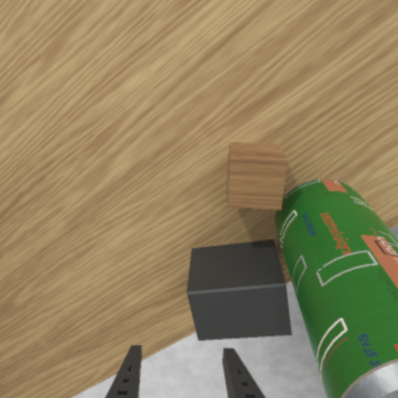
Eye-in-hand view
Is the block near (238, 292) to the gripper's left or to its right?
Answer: I'm going with right.
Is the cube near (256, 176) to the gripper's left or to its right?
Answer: I'm going with right.
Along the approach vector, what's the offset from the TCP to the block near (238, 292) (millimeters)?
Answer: 59 millimeters forward.
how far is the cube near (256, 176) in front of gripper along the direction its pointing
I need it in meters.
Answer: 0.071 meters from the fingertips.
